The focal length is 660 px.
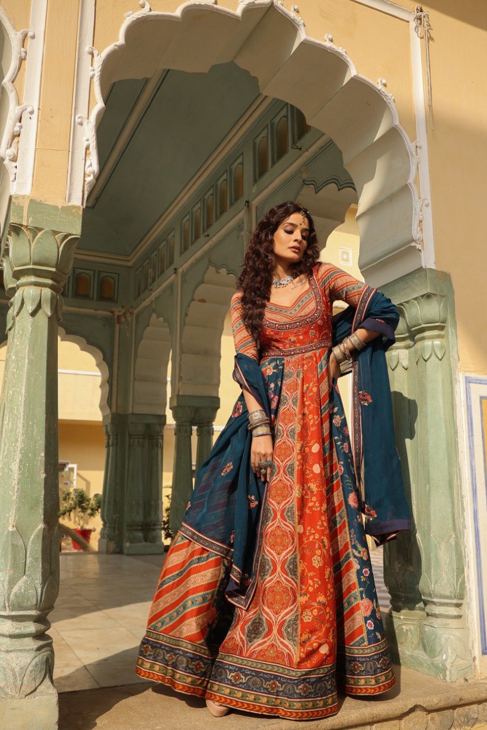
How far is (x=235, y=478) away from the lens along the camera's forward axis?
8.98ft

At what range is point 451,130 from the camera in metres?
3.74

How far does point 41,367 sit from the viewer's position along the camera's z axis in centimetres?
249

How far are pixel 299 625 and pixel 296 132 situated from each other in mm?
4111

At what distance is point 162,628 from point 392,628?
4.30 ft

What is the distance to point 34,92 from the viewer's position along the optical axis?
268 cm

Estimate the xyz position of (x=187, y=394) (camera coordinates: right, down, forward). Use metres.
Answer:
(-0.67, 0.35, 7.83)

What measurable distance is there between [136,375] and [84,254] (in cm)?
181

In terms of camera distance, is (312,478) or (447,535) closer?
(312,478)

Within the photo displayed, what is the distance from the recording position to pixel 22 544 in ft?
7.62

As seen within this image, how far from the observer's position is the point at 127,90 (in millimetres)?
5846

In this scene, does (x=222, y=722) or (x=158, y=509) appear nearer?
(x=222, y=722)

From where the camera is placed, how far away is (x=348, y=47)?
3.48m

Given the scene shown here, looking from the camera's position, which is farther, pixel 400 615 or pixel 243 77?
pixel 243 77

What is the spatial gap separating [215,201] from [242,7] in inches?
144

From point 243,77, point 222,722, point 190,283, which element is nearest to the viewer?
point 222,722

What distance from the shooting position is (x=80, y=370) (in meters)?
17.1

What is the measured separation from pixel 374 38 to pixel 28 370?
261cm

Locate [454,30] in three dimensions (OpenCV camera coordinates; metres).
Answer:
(1.25, -1.99, 3.91)

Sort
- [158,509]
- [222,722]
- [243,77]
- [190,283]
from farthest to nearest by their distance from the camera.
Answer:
[158,509], [190,283], [243,77], [222,722]

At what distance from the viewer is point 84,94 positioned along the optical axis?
2.78 metres

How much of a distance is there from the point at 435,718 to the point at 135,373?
693 centimetres

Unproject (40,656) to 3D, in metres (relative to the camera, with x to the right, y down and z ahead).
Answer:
(-0.70, 1.00, 2.25)
